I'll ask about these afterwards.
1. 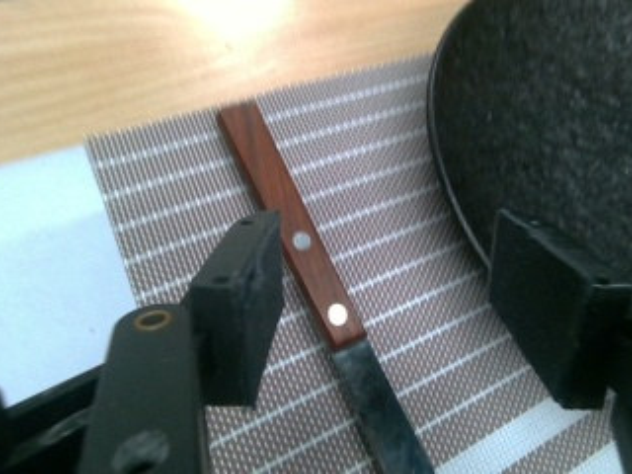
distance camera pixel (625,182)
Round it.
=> 18 cm
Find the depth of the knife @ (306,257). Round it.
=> 14 cm
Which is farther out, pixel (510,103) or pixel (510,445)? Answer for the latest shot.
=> Pixel (510,103)
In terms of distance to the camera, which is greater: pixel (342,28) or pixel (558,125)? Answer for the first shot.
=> Pixel (342,28)
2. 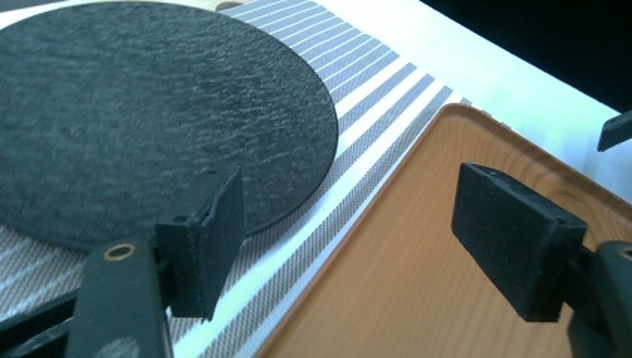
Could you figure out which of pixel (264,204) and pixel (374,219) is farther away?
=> Pixel (374,219)
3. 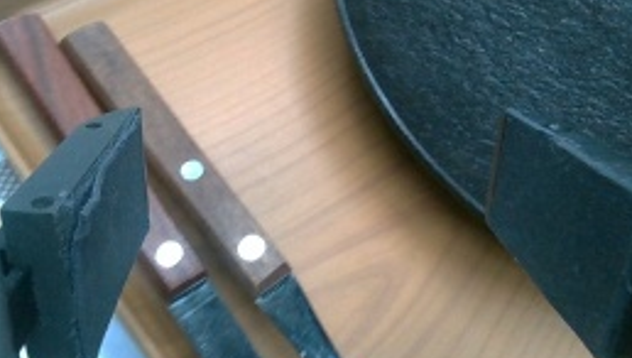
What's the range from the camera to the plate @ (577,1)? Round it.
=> 24 cm
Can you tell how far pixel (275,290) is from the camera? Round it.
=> 14 cm
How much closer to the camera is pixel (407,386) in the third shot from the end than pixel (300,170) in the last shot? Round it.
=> 3 cm
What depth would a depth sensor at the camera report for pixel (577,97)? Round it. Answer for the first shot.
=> 19 cm
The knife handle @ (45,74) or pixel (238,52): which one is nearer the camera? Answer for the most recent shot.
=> The knife handle @ (45,74)
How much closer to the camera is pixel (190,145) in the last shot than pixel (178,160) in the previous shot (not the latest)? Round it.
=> 4 cm
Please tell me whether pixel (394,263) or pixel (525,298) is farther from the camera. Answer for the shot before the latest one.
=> Pixel (394,263)
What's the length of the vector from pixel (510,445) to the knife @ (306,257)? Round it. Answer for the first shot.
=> 9 cm
